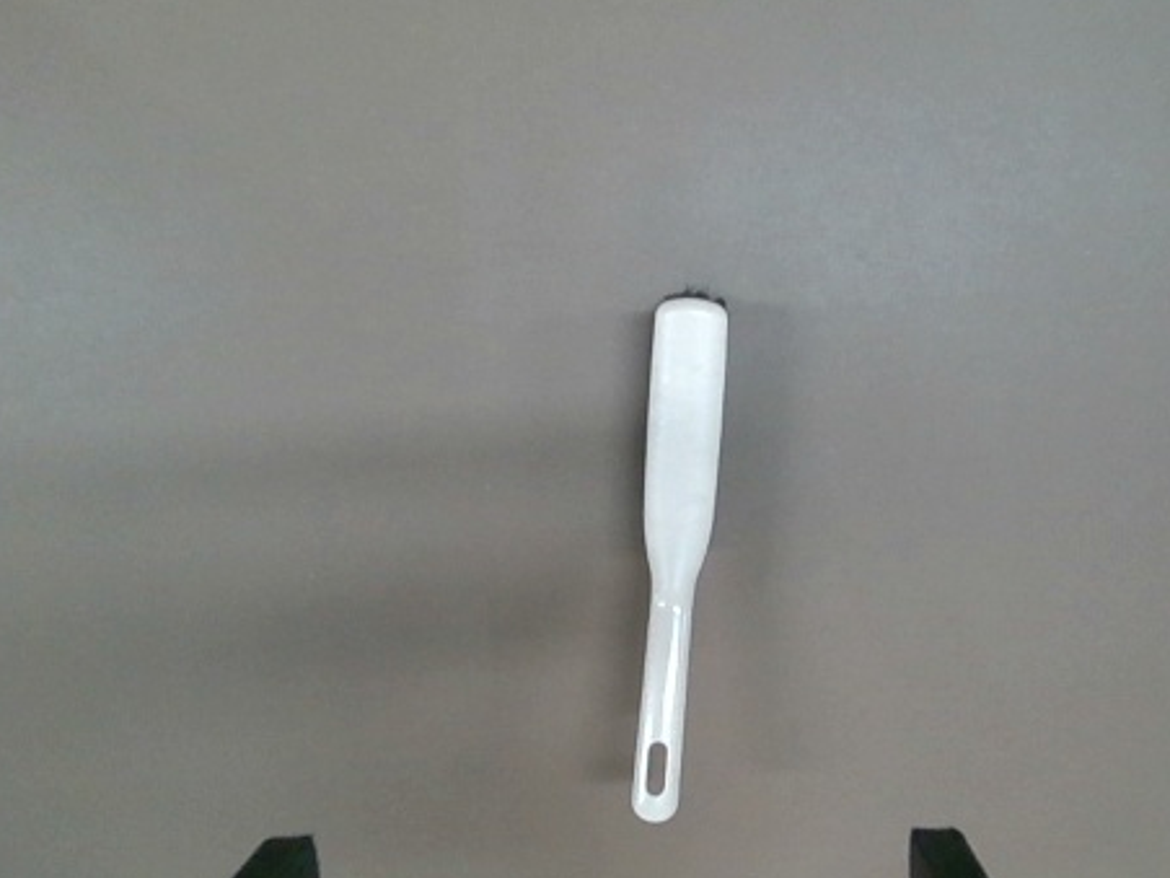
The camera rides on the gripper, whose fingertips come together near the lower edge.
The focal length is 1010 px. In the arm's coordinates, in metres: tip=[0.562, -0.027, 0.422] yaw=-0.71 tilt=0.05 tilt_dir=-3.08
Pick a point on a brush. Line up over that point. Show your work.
Brush: pixel (682, 508)
Where the gripper would land: (681, 488)
Error right in the picture ≈ 0.000 m
Error up in the picture ≈ -0.011 m
Picture right, in the arm's axes = (cos(yaw), sin(yaw)) = (cos(-0.71), sin(-0.71)) = (0.758, -0.652)
Picture up, in the arm's axes = (-sin(yaw), cos(yaw)) = (0.652, 0.758)
Move = error right × picture right + error up × picture up = 0.000 × (0.758, -0.652) + (-0.011) × (0.652, 0.758) = (-0.007, -0.008) m
Goal = tip + move = (0.562, -0.027) + (-0.007, -0.008) = (0.555, -0.035) m
Length of the move = √((-0.007)² + (-0.008)²) = 0.011 m
Already lined up (within 0.02 m)? 0.011 < 0.02, so yes
